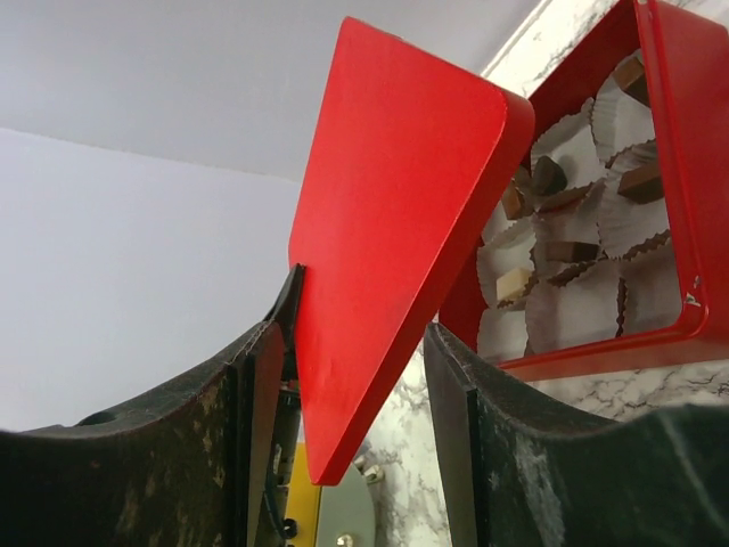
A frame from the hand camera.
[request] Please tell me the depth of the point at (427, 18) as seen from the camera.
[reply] I'd estimate 20 inches.
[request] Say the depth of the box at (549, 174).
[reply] Depth: 14 inches.
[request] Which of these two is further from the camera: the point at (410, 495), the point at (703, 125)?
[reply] The point at (410, 495) is deeper.
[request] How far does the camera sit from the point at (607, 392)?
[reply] The point at (607, 392) sits about 12 inches away.
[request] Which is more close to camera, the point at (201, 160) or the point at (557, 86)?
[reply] I'd say the point at (557, 86).
